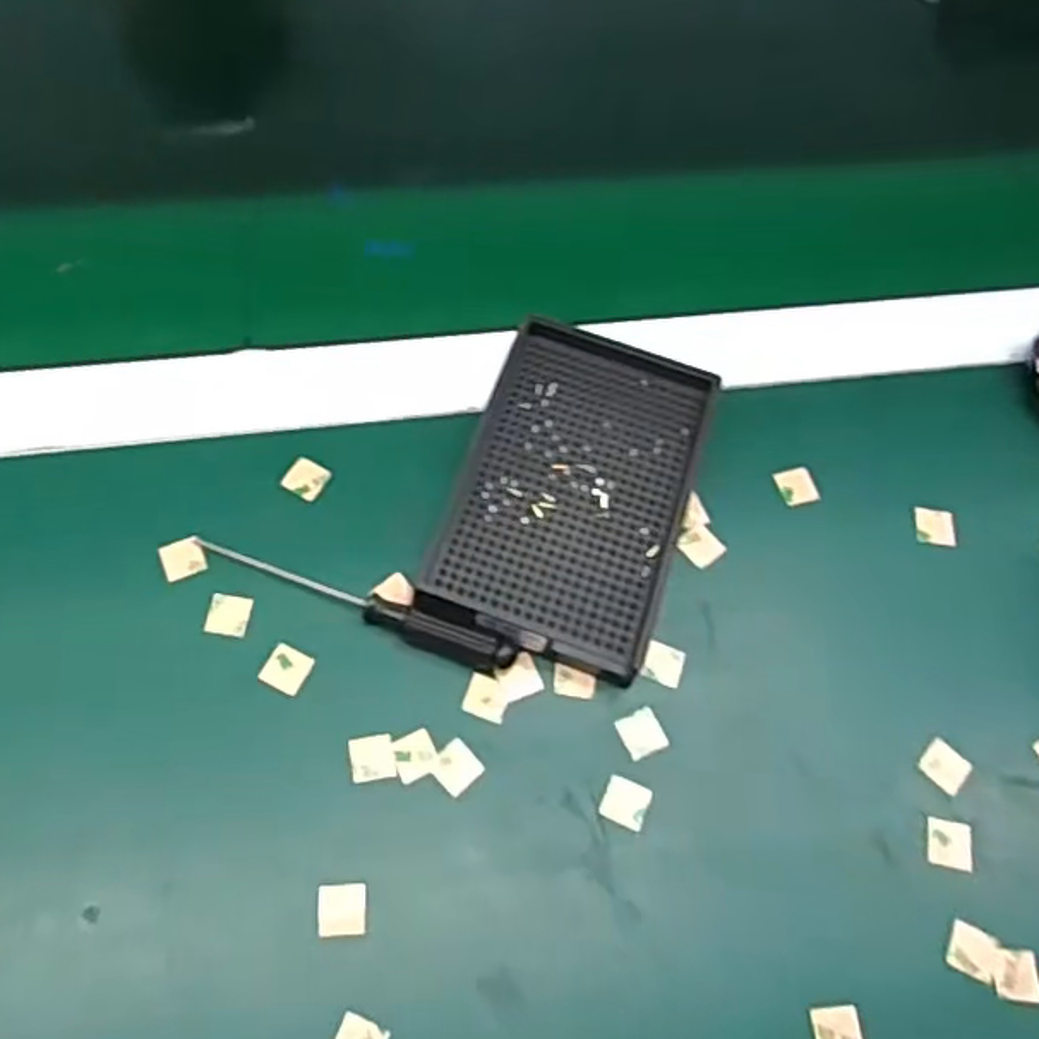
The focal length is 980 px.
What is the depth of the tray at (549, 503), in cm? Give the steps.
Opposite edges: (620, 343), (518, 649)
True size across the line of sight ≈ 13.2 cm
Size in pixels = √((620 - 518)² + (649 - 343)²) = 323 px
Distance = focal length × true size / size in pixels = 980 × 13.2 / 323 = 40.0 cm
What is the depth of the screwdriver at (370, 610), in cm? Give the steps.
Opposite edges: (200, 548), (512, 663)
True size across the line of sight ≈ 12.7 cm
Size in pixels = √((512 - 200)² + (663 - 548)²) = 333 px
Distance = focal length × true size / size in pixels = 980 × 12.7 / 333 = 37.4 cm
